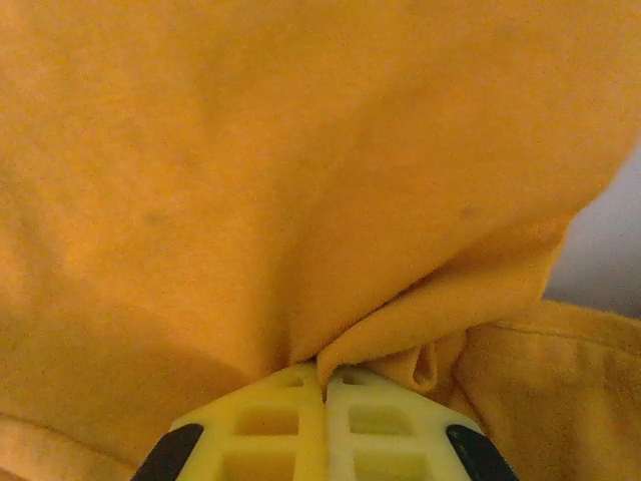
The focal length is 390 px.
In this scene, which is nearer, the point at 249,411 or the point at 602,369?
the point at 249,411

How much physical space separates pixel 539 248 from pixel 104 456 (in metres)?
0.12

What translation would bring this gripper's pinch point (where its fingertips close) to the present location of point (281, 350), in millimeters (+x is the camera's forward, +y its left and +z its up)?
(1, 10, 7)

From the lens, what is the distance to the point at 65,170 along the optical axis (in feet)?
0.30

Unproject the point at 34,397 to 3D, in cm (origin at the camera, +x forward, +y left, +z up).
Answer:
(9.7, 7.0, -3.9)

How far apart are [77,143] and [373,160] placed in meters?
0.07

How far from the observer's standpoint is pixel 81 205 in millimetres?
93

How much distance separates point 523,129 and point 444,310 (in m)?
0.04

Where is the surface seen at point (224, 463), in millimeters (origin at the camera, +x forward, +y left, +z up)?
(58, 14, -33)

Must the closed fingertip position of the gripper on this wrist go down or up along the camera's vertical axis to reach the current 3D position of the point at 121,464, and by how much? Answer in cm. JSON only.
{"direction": "down", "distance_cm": 2.3}

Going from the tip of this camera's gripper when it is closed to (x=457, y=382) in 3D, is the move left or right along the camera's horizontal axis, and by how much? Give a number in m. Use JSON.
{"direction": "right", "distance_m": 0.033}

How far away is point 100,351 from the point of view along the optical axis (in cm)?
9.8

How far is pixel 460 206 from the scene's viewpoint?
0.267 feet

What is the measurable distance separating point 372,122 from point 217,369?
69mm

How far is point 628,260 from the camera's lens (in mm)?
86

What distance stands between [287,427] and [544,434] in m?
0.06

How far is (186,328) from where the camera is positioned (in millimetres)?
97

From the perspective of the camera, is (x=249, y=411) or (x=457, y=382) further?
(x=457, y=382)

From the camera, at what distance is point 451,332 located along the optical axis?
3.33 inches

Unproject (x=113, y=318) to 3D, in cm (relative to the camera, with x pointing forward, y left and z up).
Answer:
(9.8, 5.1, -1.9)

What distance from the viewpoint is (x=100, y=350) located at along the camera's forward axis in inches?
3.88

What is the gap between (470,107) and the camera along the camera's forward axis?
0.08 m

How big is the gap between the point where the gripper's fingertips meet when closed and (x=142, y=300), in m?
0.05

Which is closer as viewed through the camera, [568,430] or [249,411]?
[249,411]
